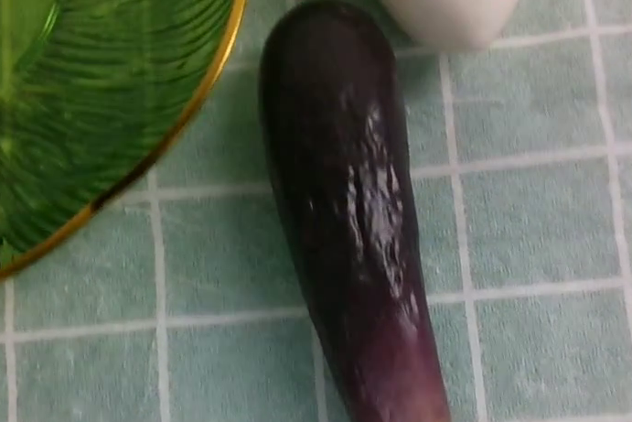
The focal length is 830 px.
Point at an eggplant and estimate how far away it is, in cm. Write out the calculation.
Location: (329, 91)
Opposite edges: (296, 270), (419, 249)
Apparent size = sqrt((419 - 296)^2 + (270 - 249)^2) = 125 px
True size: about 3.6 cm
Distance = focal length * true size / apparent size = 830 * 3.6 / 125 = 23.9 cm
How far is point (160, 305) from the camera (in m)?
0.262
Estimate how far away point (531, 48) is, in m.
0.271
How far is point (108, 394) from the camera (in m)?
0.257
